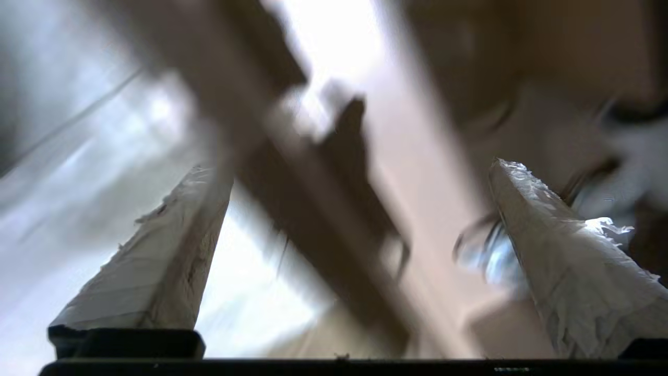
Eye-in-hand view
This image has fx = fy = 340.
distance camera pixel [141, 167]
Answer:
0.551 m
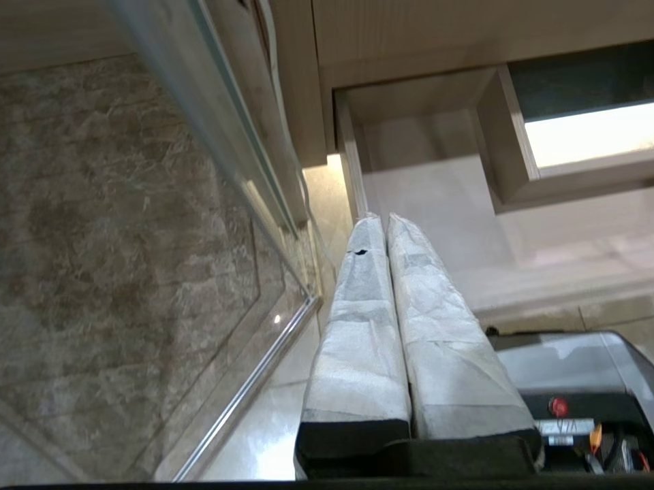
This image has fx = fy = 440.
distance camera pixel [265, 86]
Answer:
0.496 m
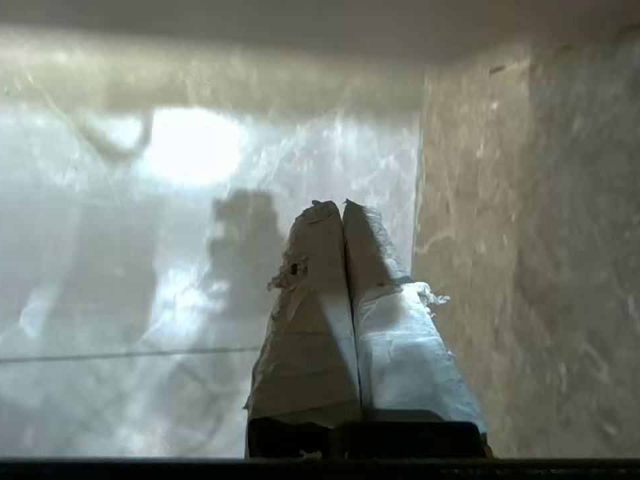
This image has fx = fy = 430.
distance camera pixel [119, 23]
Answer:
0.494 m
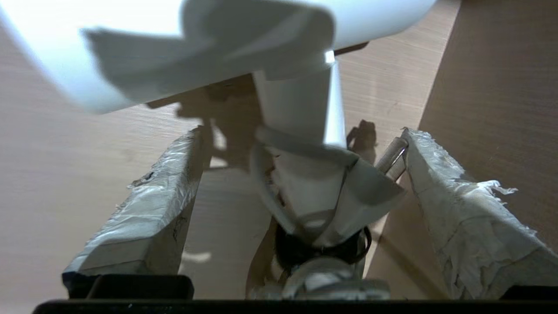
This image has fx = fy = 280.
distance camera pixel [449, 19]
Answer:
0.355 m
